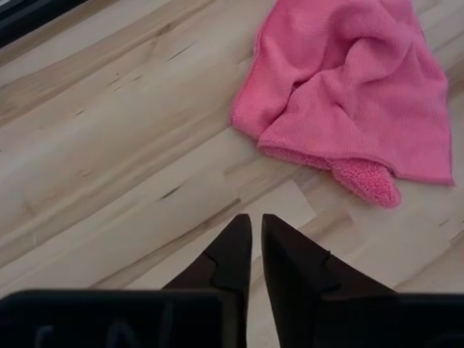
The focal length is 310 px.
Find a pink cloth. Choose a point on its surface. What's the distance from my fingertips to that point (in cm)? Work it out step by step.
Where the fingertips would meet: pixel (256, 232), depth ≈ 11.0 cm
Pink cloth: pixel (339, 104), depth ≈ 27.1 cm
Ahead = object depth - fingertip depth = 27.1 - 11.0 = 16.1 cm
Right of the fingertips ≈ 8.7 cm
Down from the fingertips ≈ -8.2 cm
Straight-line distance = √(ahead² + right² + down²) = √(16.1² + 8.7² + (-8.2)²) = 20.1 cm
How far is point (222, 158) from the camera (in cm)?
28.8
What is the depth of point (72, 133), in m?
0.283
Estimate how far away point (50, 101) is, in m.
0.286
